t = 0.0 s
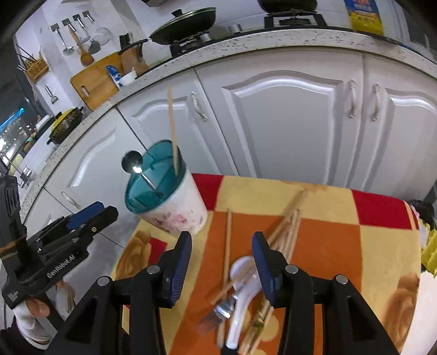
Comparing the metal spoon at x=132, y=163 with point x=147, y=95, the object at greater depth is point x=147, y=95.
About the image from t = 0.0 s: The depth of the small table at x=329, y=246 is 20 cm.
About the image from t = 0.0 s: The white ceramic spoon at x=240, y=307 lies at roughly 18 cm from the camera.
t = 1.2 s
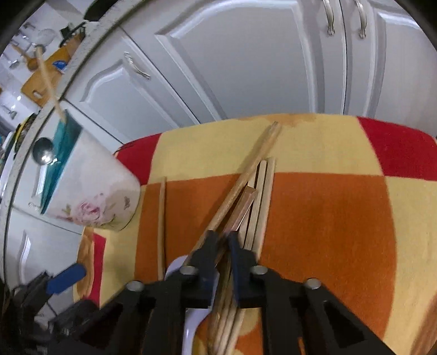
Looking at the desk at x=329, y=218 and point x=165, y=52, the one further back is point x=165, y=52.
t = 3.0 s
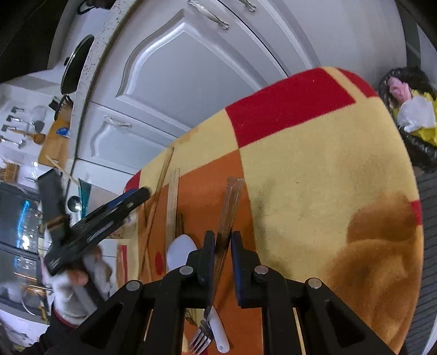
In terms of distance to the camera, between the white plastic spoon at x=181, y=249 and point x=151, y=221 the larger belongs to point x=151, y=221.
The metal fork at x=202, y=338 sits 13 cm from the camera.
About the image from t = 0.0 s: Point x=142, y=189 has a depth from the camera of 29 cm.
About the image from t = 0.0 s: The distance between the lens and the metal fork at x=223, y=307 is 19 cm.
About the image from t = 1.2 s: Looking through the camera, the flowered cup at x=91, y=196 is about 15 cm away.
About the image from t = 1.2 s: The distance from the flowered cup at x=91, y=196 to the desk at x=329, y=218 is 22 cm.
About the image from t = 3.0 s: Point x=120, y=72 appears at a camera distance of 34 cm.
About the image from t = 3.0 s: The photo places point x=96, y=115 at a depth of 46 cm.
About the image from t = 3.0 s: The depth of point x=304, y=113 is 13 cm.
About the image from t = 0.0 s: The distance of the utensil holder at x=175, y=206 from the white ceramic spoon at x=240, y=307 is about 17 cm.
